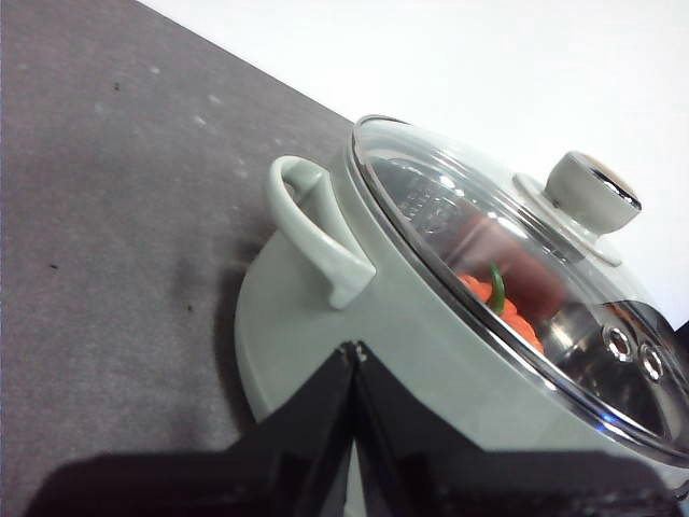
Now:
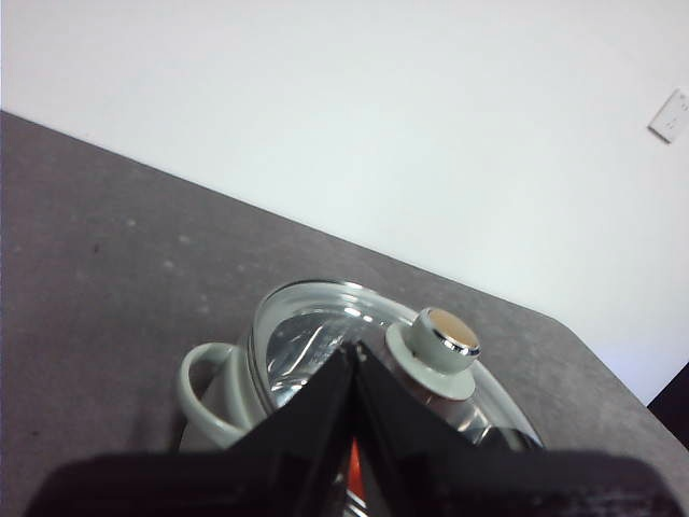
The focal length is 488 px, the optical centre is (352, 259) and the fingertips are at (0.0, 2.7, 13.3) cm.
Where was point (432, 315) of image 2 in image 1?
[584, 155]
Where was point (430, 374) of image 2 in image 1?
[575, 227]
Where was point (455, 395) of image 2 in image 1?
[604, 254]
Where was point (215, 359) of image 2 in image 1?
[303, 181]
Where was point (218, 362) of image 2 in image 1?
[305, 186]
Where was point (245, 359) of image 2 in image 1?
[348, 178]
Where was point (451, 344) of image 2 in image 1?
[615, 187]
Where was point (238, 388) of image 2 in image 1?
[340, 213]
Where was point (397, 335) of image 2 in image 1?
[526, 183]
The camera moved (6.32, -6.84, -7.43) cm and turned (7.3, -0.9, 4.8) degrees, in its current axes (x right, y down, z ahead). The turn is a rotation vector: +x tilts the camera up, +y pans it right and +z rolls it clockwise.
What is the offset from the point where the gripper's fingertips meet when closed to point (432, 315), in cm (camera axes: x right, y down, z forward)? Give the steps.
Same point in image 1: (584, 155)
Lens distortion: small
Corrected for the turn = (584, 155) rotated by (-7.3, 0.9, -4.8) degrees = (582, 199)
Disparity in x = 582 - 432 = 150 px
Pixels from centre = 582 - 352 = 230 px
Depth = (focal length × move right - pixels from centre × move ahead) / disparity = (488 × 6.32 - 230 × (-7.43)) / 150 = (3084.16 - (-1708.9)) / 150 = 4793.06 / 150 = 32.0 cm
Right of the camera = (x - centre x) × depth / focal length = (432 - 352) × 32.0 / 488 = 5.2 cm
Down from the camera = (y - centre y) × depth / focal length = (315 - 259) × 32.0 / 488 = 3.7 cm
Offset = (right, down, depth) - fingertips = (5.2, 3.7, 32.0) - (0.0, 2.7, 13.3) = (5.2, 1.0, 18.7) cm
Is that point where the fingertips would close? no
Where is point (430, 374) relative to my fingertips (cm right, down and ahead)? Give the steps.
Same point in image 1: (575, 227)
Lens distortion: small
Corrected for the turn = (575, 227) rotated by (-7.3, 0.9, -4.8) degrees = (583, 270)
Disparity in x = 583 - 430 = 153 px
Pixels from centre = 583 - 352 = 231 px
Depth = (focal length × move right - pixels from centre × move ahead) / disparity = (488 × 6.32 - 231 × (-7.43)) / 153 = (3084.16 - (-1716.33)) / 153 = 4800.49 / 153 = 31.4 cm
Right of the camera = (x - centre x) × depth / focal length = (430 - 352) × 31.4 / 488 = 5.0 cm
Down from the camera = (y - centre y) × depth / focal length = (374 - 259) × 31.4 / 488 = 7.4 cm
Offset = (right, down, depth) - fingertips = (5.0, 7.4, 31.4) - (0.0, 2.7, 13.3) = (5.0, 4.7, 18.1) cm
Is that point where the fingertips would close? no
